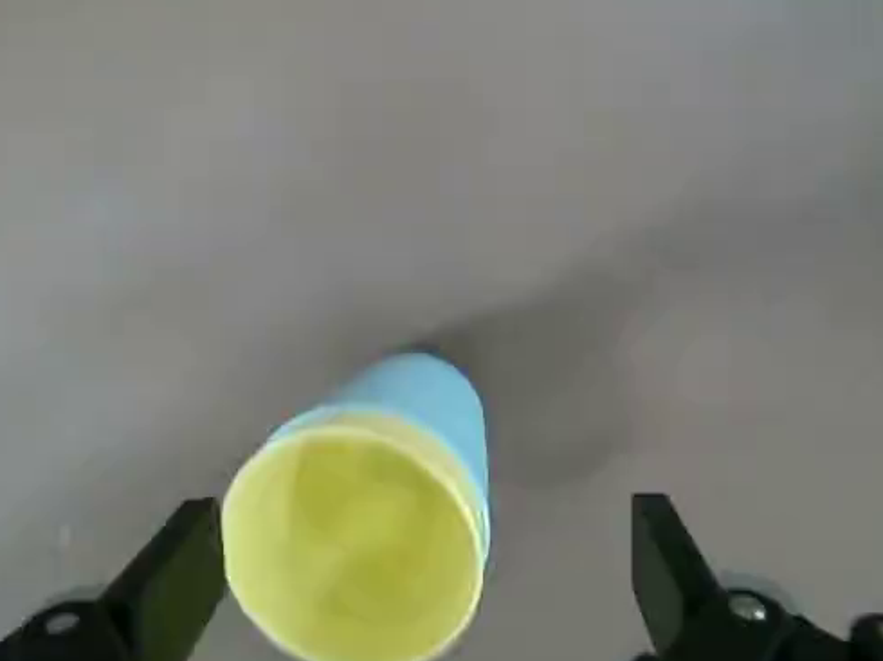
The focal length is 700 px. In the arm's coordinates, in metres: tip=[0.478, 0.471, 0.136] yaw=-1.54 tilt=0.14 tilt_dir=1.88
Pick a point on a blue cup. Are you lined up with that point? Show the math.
Blue cup: pixel (435, 393)
Spot straight below the gripper: (495, 339)
Offset right in the image ~ -0.015 m
Offset up in the image ~ -0.006 m
Image right, in the arm's axes = (cos(yaw), sin(yaw)) = (cos(-1.54), sin(-1.54)) = (0.031, -1.000)
Image up, in the arm's axes = (-sin(yaw), cos(yaw)) = (1.000, 0.031)
Move = offset right * image right + offset up * image up = -0.015 * (0.031, -1.000) + (-0.006) * (1.000, 0.031) = (-0.006, 0.015) m
New position = tip + move = (0.478, 0.471) + (-0.006, 0.015) = (0.472, 0.486) m
Distance to move = sqrt((-0.006)**2 + 0.015**2) = 0.016 m
Lined up (within 0.02 m)? 0.016 < 0.02, so yes
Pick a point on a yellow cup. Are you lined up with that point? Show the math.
Yellow cup: pixel (357, 548)
Spot straight below the gripper: (495, 339)
Offset right in the image ~ -0.033 m
Offset up in the image ~ -0.043 m
Image right, in the arm's axes = (cos(yaw), sin(yaw)) = (cos(-1.54), sin(-1.54)) = (0.031, -1.000)
Image up, in the arm's axes = (-sin(yaw), cos(yaw)) = (1.000, 0.031)
Move = offset right * image right + offset up * image up = -0.033 * (0.031, -1.000) + (-0.043) * (1.000, 0.031) = (-0.044, 0.032) m
New position = tip + move = (0.478, 0.471) + (-0.044, 0.032) = (0.434, 0.503) m
Distance to move = sqrt((-0.044)**2 + 0.032**2) = 0.054 m
Lined up (within 0.02 m)? 0.054 >= 0.02, so no
